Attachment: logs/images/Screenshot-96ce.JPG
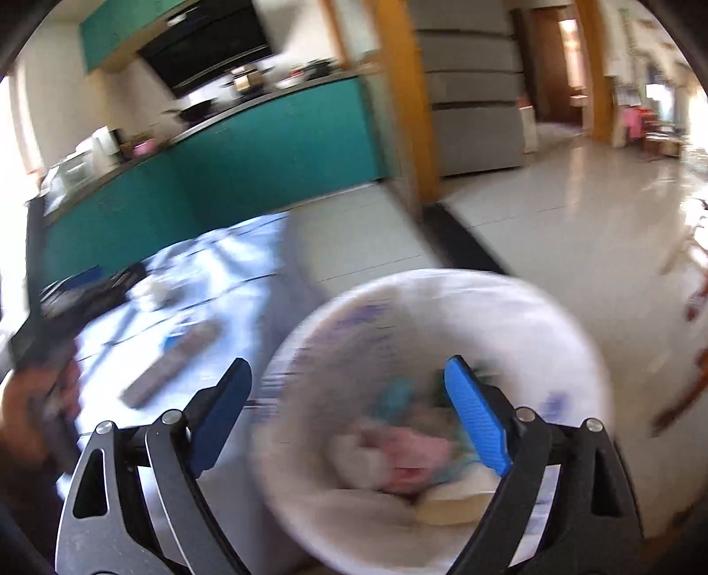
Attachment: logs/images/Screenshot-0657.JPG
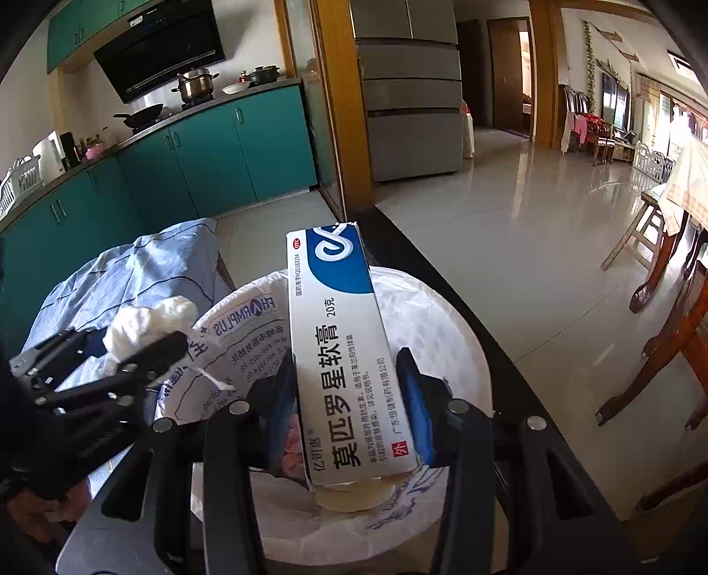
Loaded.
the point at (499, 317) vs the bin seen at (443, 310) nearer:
The bin seen at (443, 310).
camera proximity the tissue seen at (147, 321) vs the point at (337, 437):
The point at (337, 437).
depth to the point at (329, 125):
38.6 inches.
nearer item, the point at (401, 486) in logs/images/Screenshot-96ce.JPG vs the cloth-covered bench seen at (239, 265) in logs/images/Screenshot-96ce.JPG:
The point at (401, 486) in logs/images/Screenshot-96ce.JPG.
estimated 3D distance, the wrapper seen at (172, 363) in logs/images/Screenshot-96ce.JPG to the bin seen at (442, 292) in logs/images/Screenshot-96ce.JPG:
11.7 inches.
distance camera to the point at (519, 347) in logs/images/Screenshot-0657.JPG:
28.7 inches.
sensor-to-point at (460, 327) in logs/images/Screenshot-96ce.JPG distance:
11.5 inches.
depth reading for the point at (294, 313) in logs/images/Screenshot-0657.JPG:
4.7 inches.
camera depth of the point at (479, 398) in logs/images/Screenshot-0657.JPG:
6.4 inches.
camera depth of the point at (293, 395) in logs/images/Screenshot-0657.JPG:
3.8 inches.
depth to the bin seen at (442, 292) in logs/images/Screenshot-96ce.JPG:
11.0 inches.
